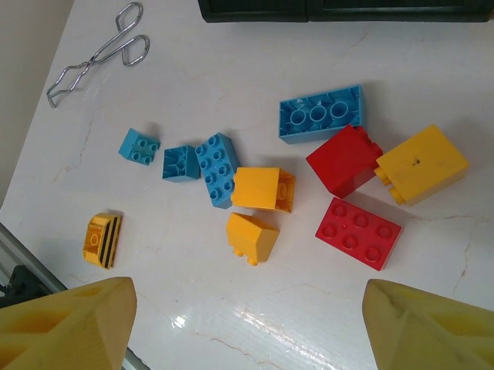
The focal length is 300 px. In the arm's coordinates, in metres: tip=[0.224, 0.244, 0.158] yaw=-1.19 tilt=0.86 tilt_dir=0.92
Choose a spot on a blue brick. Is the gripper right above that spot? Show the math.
Blue brick: at (217, 156)
Going straight down, the gripper lands at: (353, 275)
Offset right in the image ≈ -0.109 m
Offset up in the image ≈ 0.103 m
Image right, in the arm's axes = (cos(yaw), sin(yaw)) = (cos(-1.19), sin(-1.19)) = (0.372, -0.928)
Image up, in the arm's axes = (-sin(yaw), cos(yaw)) = (0.928, 0.372)
Move = offset right × image right + offset up × image up = -0.109 × (0.372, -0.928) + 0.103 × (0.928, 0.372) = (0.055, 0.139) m
New position = tip + move = (0.224, 0.244) + (0.055, 0.139) = (0.279, 0.383) m
Distance to move = √(0.055² + 0.139²) = 0.149 m
Lined up (within 0.02 m)? 0.149 ≥ 0.02, so no
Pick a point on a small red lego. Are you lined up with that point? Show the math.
Small red lego: at (360, 234)
Going straight down, the gripper lands at: (353, 275)
Offset right in the image ≈ 0.011 m
Offset up in the image ≈ 0.027 m
Image right, in the arm's axes = (cos(yaw), sin(yaw)) = (cos(-1.19), sin(-1.19)) = (0.372, -0.928)
Image up, in the arm's axes = (-sin(yaw), cos(yaw)) = (0.928, 0.372)
Move = offset right × image right + offset up × image up = 0.011 × (0.372, -0.928) + 0.027 × (0.928, 0.372) = (0.029, 0.000) m
New position = tip + move = (0.224, 0.244) + (0.029, 0.000) = (0.253, 0.244) m
Distance to move = √(0.029² + 0.000²) = 0.029 m
Lined up (within 0.02 m)? 0.029 ≥ 0.02, so no
